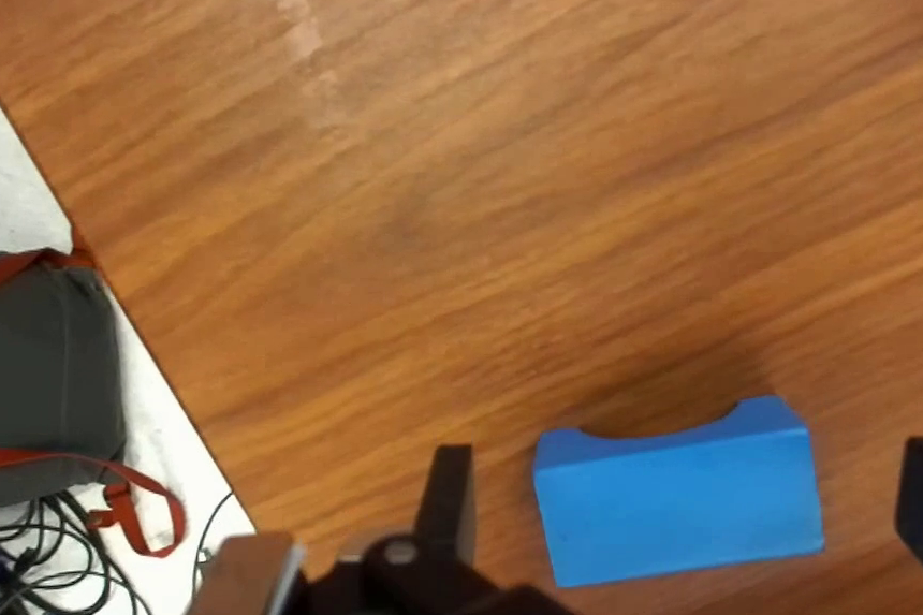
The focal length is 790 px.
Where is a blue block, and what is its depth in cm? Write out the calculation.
Pixel: (698, 497)
Edges: (541, 514), (814, 470)
Size in the image = √((814 − 541)² + (514 − 470)²) = 277 px
Physical size ≈ 6.2 cm
Depth = focal length × physical size ÷ size in the image = 790 × 6.2 ÷ 277 = 17.7 cm
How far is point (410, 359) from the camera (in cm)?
20.6
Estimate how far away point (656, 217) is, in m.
0.19
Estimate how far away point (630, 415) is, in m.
0.20
